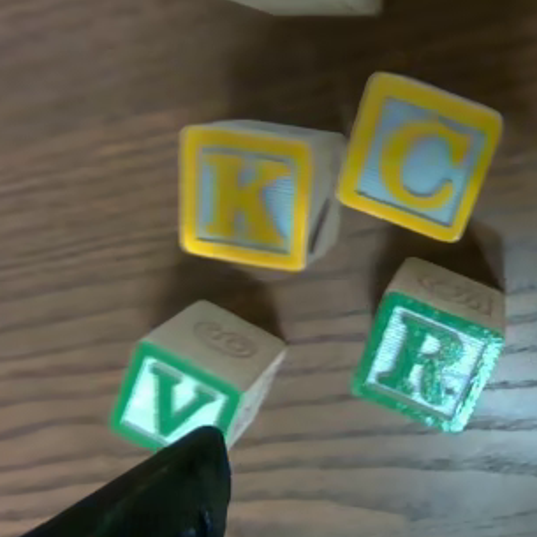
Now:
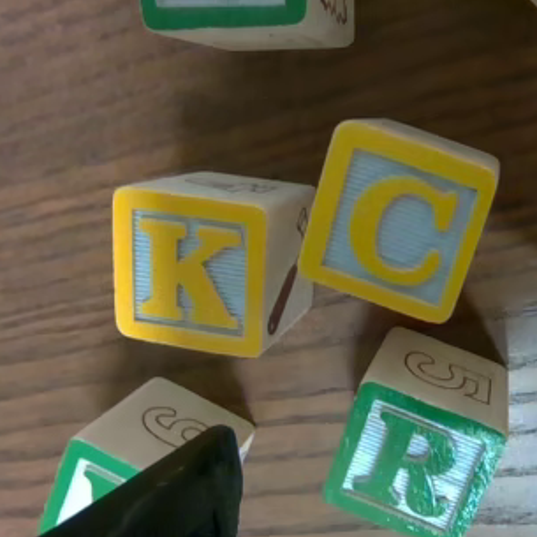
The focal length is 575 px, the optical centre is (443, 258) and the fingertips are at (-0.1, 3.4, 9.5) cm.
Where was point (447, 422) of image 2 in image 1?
[455, 325]
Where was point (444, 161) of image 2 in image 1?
[459, 108]
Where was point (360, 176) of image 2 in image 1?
[389, 119]
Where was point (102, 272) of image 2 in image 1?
[153, 207]
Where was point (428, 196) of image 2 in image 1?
[445, 136]
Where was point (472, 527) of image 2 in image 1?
[471, 427]
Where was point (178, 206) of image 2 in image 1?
[237, 143]
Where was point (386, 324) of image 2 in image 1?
[401, 255]
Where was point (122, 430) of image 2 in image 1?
[178, 337]
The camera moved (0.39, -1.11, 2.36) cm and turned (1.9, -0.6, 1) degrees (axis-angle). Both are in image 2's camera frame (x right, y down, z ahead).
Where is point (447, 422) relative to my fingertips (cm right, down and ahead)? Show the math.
Match in image 1: (455, 325)
Lens distortion: small
With the camera's turn undone = (455, 325) rotated by (-1.9, 0.6, -1) degrees = (462, 344)
Shift in y = 344 - 422 = -78 px
Pixels from centre = 344 - 258 = 86 px
Depth = (focal length · move down - pixels from centre · move ahead) / shift = (575 · (-1.11) - 86 · 2.36) / (-78) = (-638.25 - 202.96) / (-78) = -841.21 / (-78) = 10.8 cm
Right of the camera = (x - centre x) · depth / focal length = (447 - 443) · 10.8 / 575 = 0.1 cm
Down from the camera = (y - centre y) · depth / focal length = (422 - 258) · 10.8 / 575 = 3.1 cm
Offset = (right, down, depth) - fingertips = (0.1, 3.1, 10.8) - (-0.1, 3.4, 9.5) = (0.2, -0.3, 1.3) cm
Between the fingers? maybe
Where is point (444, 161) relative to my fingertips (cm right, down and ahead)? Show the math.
Match in image 1: (459, 108)
Lens distortion: small
With the camera's turn undone = (459, 108) rotated by (-1.9, 0.6, -1) degrees = (462, 128)
Shift in y = 128 - 161 = -33 px
Pixels from centre = 128 - 258 = -130 px
Depth = (focal length · move down - pixels from centre · move ahead) / shift = (575 · (-1.11) - (-130) · 2.36) / (-33) = (-638.25 - (-306.8)) / (-33) = -331.45 / (-33) = 10.0 cm
Right of the camera = (x - centre x) · depth / focal length = (444 - 443) · 10.0 / 575 = 0.0 cm
Down from the camera = (y - centre y) · depth / focal length = (161 - 258) · 10.0 / 575 = -1.7 cm
Offset = (right, down, depth) - fingertips = (0.0, -1.7, 10.0) - (-0.1, 3.4, 9.5) = (0.1, -5.1, 0.5) cm
Between the fingers? no
